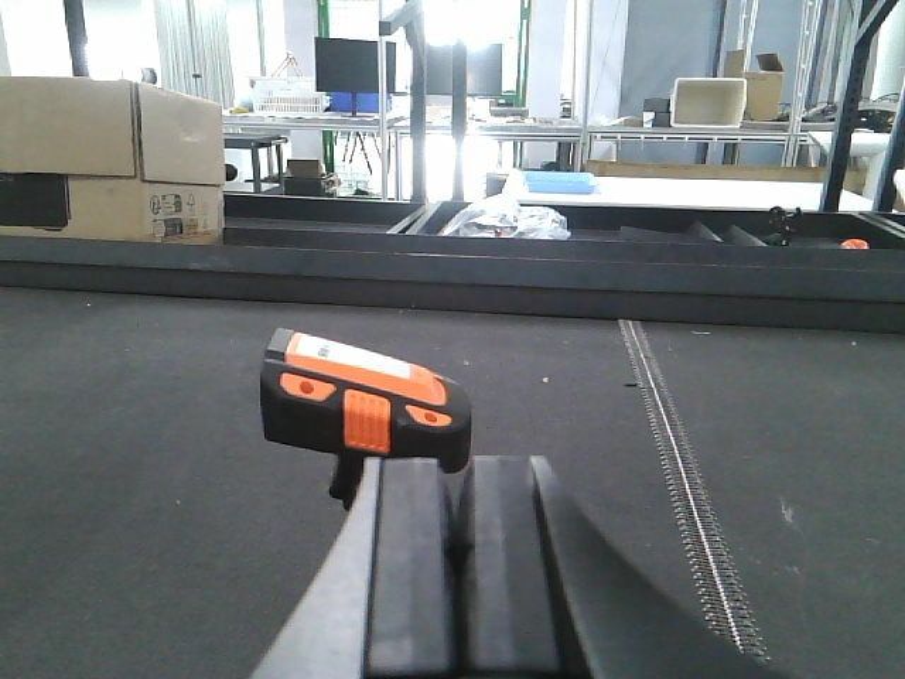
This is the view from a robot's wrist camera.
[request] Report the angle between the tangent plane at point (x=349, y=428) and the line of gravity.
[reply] 2 degrees
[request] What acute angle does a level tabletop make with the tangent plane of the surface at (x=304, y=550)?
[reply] 0 degrees
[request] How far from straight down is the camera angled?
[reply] 69 degrees
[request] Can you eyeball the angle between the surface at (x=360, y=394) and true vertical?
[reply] 64 degrees
